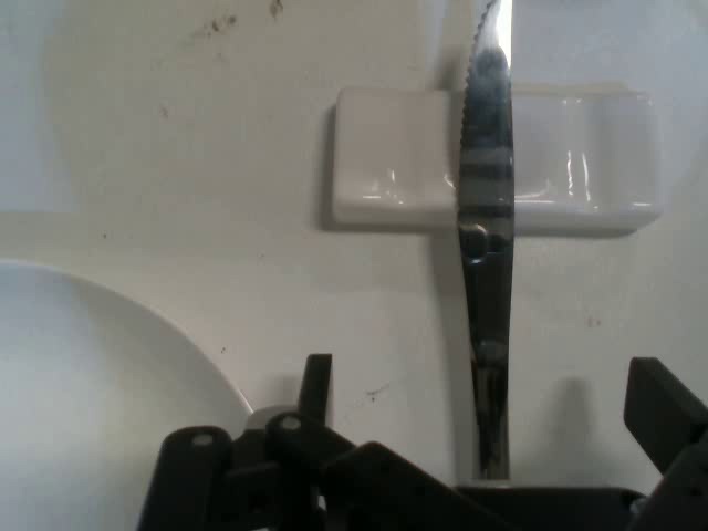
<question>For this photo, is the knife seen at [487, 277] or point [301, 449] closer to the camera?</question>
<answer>Point [301, 449].</answer>
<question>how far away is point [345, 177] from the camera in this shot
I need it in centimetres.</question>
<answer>About 20.7 cm.</answer>
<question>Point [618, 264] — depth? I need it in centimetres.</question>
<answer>About 22.4 cm.</answer>
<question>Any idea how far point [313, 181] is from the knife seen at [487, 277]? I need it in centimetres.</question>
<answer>About 6.6 cm.</answer>
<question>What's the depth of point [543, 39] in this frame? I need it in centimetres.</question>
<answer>About 23.5 cm.</answer>
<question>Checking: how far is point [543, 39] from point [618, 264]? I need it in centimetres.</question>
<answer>About 8.3 cm.</answer>
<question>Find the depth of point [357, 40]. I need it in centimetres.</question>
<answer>About 23.3 cm.</answer>
